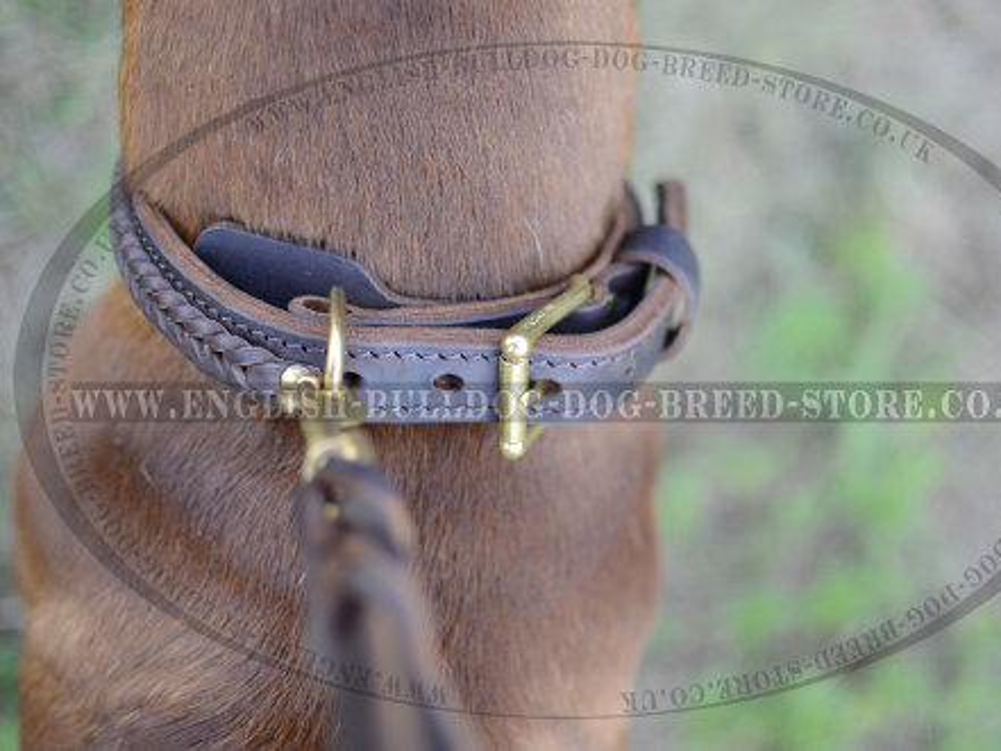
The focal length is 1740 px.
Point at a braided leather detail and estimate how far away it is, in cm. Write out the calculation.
Position in the image: (184, 314)
Edge pixels: (110, 221), (266, 400)
Size in the image = sqrt((266 - 110)^2 + (400 - 221)^2) = 237 px
Physical size ≈ 6.3 cm
Depth = focal length * physical size / size in the image = 1740 * 6.3 / 237 = 46.3 cm
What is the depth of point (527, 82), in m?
0.468
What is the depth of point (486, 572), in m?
0.498
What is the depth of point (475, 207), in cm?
47.2
